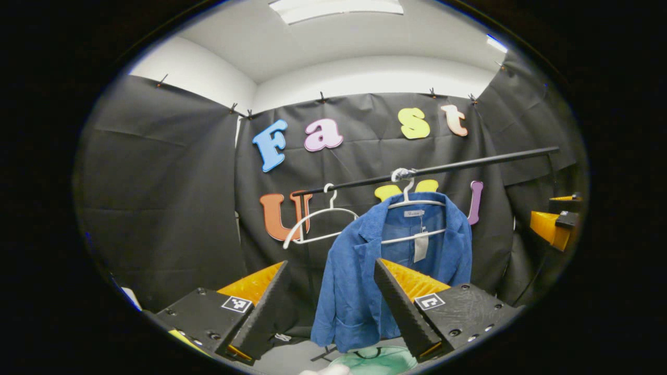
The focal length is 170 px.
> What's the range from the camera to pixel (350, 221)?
about 80.9 cm
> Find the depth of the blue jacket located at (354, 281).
about 32.7 cm
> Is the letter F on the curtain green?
No, it's blue.
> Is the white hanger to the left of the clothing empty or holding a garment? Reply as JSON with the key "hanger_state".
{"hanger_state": "empty"}
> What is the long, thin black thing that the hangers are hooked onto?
It is a clothes rail.
